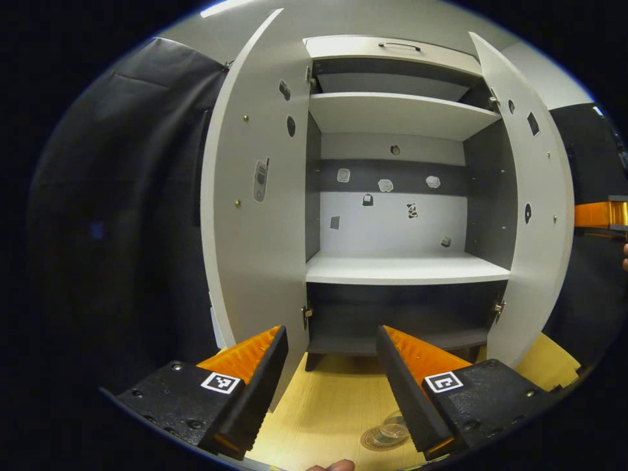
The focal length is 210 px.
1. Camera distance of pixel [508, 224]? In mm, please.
330
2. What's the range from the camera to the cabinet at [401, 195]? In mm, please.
603
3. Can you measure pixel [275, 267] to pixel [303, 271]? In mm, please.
133
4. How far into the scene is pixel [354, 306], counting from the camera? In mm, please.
611
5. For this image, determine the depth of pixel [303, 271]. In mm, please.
395
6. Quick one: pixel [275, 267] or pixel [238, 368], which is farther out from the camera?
pixel [275, 267]
